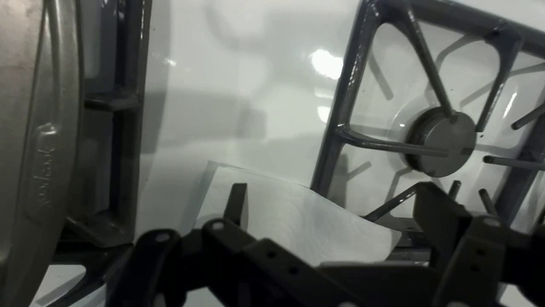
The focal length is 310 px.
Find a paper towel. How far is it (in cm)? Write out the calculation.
Pixel: (289, 218)
Opposite edges: (206, 192), (390, 252)
Apparent span = √((390 − 206)² + (252 − 192)²) = 194 px
Physical span ≈ 16.5 cm
Depth = focal length × physical span / apparent span = 310 × 16.5 / 194 = 26.4 cm
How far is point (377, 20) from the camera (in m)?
0.23
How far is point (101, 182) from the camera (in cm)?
24.0
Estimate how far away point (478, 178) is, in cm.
34.7
